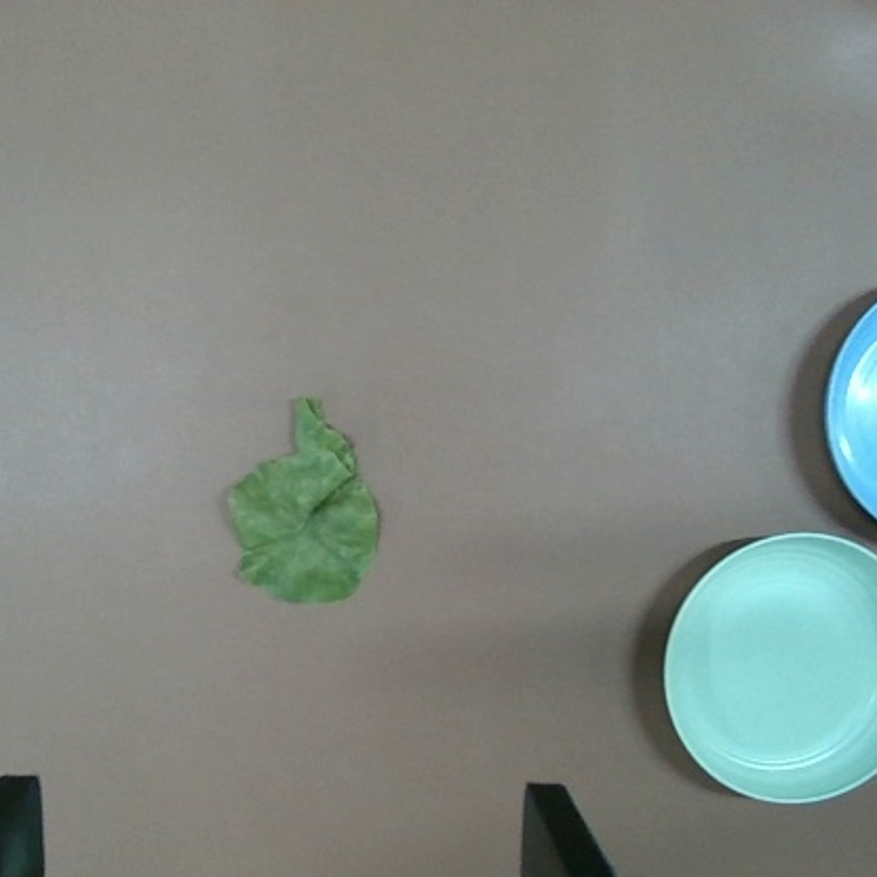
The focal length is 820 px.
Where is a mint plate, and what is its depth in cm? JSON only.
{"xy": [800, 665], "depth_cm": 60.5}
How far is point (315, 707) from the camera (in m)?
0.60
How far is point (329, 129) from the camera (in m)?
0.58
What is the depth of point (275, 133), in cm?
57.6
